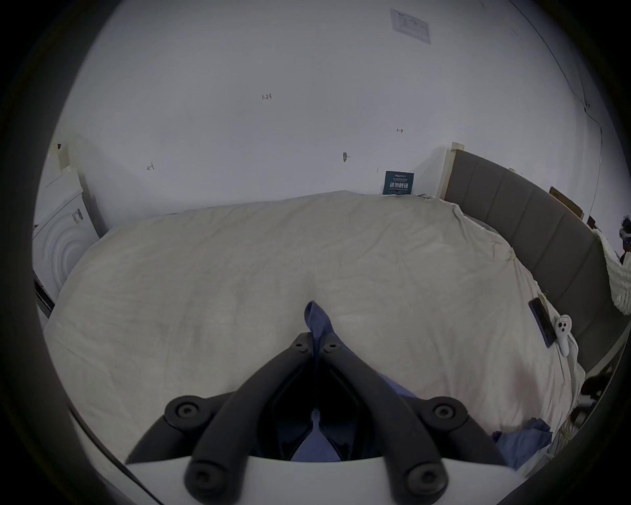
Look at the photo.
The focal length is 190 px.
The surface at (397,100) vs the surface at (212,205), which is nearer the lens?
The surface at (397,100) is nearer the lens.

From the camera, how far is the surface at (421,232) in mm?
Looks like 559 millimeters.

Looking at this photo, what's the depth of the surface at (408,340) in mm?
Roughly 291 millimeters.

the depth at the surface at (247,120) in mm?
The surface at (247,120) sits about 617 millimeters away.

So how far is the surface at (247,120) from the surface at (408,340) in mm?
Roughly 910 millimeters.

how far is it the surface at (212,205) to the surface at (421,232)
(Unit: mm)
About 926 millimeters.

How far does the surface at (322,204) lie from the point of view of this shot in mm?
Roughly 726 millimeters.

